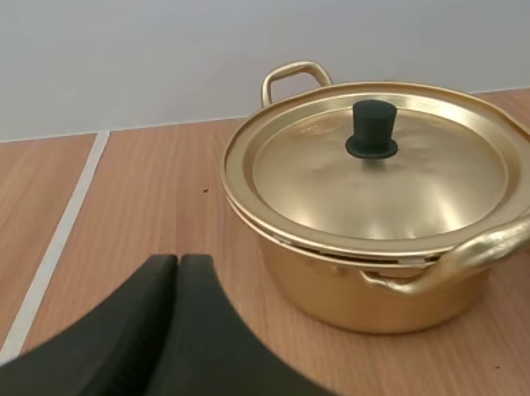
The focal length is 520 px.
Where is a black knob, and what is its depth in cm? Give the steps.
Location: (373, 127)
Endpoints: (371, 99), (371, 159)
Size in pixels = 159 − 99 = 60 px
Actual size ≈ 3.2 cm
Distance = focal length × actual size / size in pixels = 520 × 3.2 / 60 = 27.7 cm
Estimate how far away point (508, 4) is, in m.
0.44
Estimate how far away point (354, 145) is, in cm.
27.7
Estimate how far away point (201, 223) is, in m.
0.37
